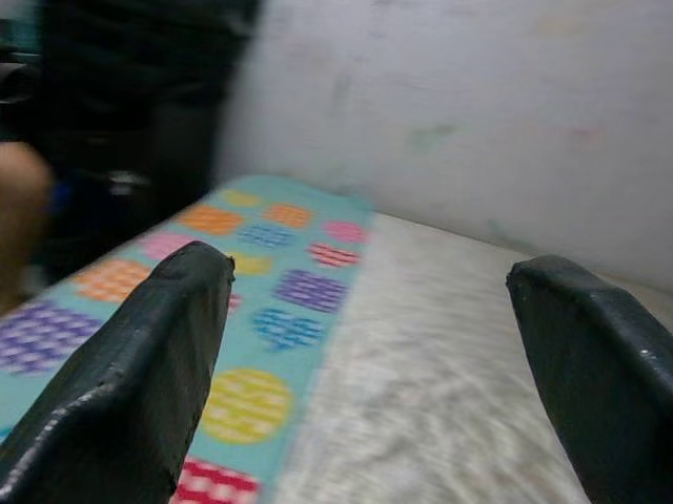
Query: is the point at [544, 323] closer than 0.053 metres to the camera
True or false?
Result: false
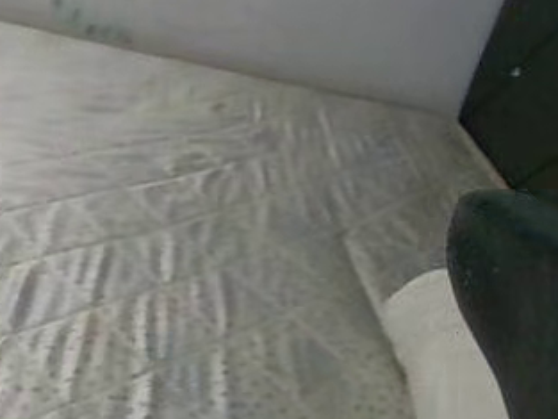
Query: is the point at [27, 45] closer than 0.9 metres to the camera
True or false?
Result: false
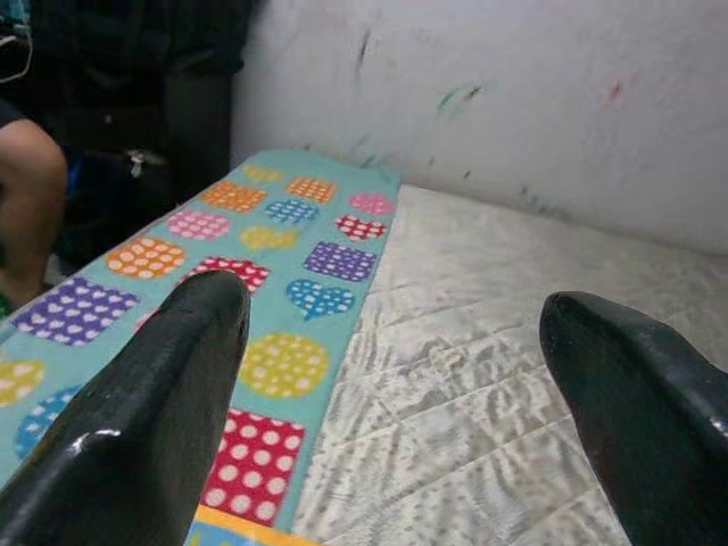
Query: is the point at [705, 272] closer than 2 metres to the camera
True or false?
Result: true
